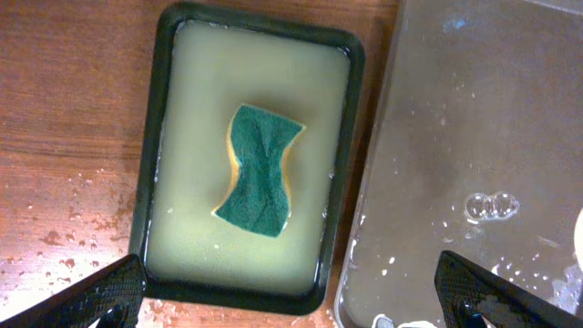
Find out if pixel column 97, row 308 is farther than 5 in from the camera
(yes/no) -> No.
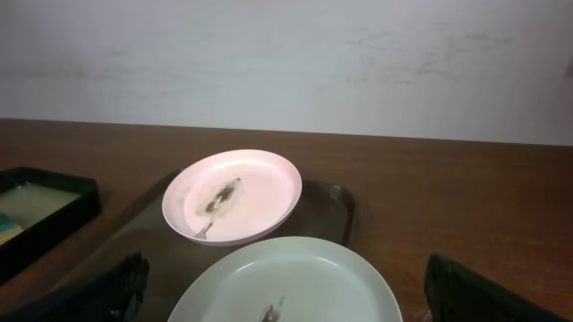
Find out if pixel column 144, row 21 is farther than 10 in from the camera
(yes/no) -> Yes.
